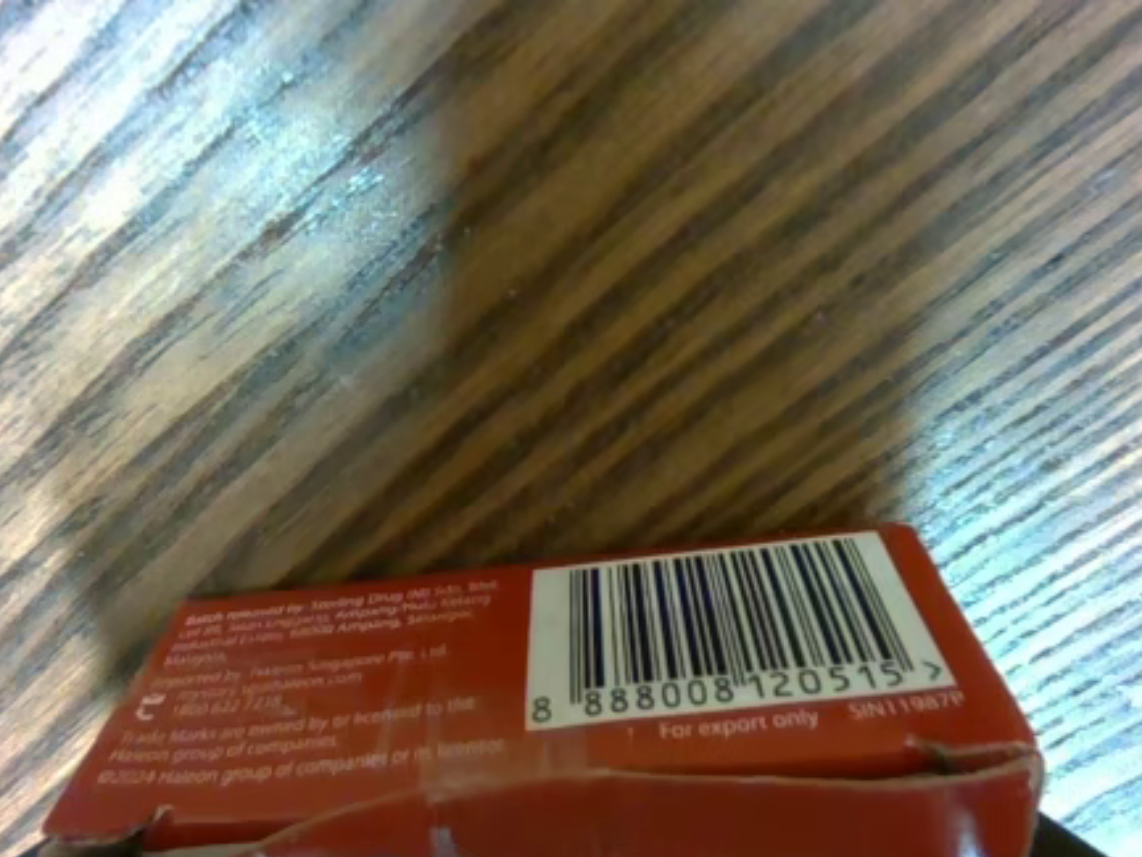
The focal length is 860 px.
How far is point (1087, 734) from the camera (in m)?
0.094
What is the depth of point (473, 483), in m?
0.080
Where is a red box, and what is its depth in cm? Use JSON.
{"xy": [684, 747], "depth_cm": 6.0}
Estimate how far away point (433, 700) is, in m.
0.068
